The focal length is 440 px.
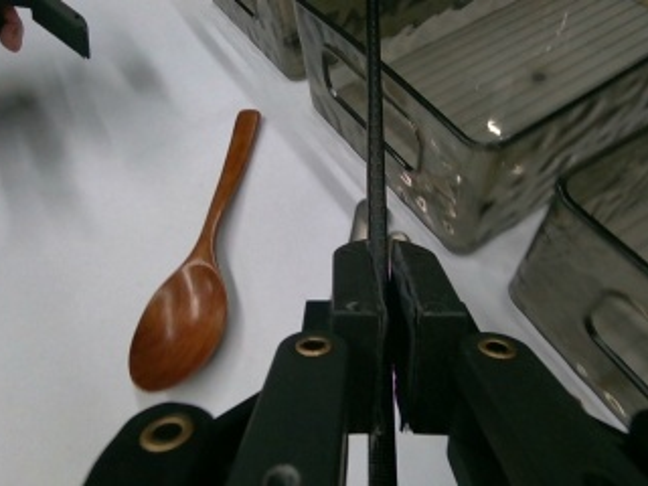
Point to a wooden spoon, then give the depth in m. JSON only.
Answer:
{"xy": [195, 294], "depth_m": 0.211}

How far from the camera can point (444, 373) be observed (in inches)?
2.90

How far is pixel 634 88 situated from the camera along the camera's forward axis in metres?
0.18

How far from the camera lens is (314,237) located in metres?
0.23

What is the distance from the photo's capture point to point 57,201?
27.9 cm

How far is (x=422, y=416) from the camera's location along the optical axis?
0.08m

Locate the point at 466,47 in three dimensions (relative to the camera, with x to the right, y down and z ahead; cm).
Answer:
(10.0, -13.6, 30.3)

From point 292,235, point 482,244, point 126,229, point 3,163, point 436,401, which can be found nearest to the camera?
point 436,401

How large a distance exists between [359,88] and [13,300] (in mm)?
217

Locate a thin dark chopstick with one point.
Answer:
(373, 142)

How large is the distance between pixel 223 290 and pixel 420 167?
0.11m

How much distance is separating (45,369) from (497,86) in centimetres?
30.1

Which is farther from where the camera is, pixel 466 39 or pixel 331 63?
pixel 466 39

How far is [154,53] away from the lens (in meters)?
0.35

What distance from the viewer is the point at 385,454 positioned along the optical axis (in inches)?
3.13

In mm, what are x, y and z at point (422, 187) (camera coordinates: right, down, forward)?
(47, -26, 208)

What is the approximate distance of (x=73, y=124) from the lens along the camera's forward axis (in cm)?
31.9

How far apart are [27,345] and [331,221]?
0.548ft

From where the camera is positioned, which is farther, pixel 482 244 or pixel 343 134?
pixel 343 134
